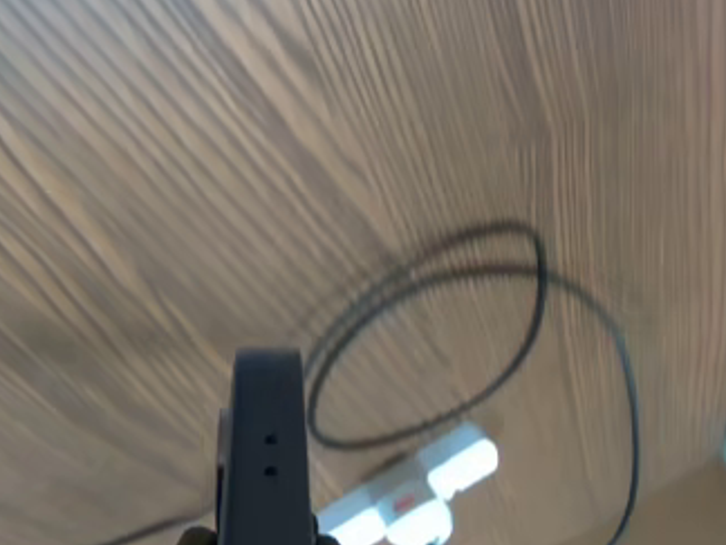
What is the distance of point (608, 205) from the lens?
0.486 metres

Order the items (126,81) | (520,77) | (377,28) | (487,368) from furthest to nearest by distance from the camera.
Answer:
(487,368) > (520,77) > (377,28) > (126,81)

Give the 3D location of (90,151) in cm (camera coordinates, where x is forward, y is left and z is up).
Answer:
(29.8, 11.5, 5.1)

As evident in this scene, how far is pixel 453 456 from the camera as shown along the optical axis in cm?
57.5

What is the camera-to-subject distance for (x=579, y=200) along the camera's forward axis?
46.9 cm

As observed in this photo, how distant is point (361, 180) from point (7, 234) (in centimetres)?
17.3

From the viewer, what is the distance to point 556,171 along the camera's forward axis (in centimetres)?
44.2

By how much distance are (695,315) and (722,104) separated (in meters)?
0.228

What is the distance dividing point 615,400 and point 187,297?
18.04 inches

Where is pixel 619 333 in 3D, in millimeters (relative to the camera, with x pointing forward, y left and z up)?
(605, -202, -49)

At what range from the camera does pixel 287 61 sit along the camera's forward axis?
1.036 feet

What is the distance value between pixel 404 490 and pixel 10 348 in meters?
0.329

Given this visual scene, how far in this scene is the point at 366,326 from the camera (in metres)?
0.456

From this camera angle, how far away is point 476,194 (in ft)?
1.385

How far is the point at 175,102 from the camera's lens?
30.3 cm

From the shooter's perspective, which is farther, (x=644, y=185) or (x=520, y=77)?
(x=644, y=185)

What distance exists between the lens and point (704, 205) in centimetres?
53.4

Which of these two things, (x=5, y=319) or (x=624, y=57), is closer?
(x=5, y=319)

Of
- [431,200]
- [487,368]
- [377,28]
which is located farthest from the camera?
[487,368]

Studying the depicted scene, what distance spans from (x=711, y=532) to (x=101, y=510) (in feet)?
2.379

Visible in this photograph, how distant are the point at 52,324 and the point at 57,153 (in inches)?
3.80

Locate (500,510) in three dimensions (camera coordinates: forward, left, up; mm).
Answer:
(752, -139, -243)

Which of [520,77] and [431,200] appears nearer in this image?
[520,77]
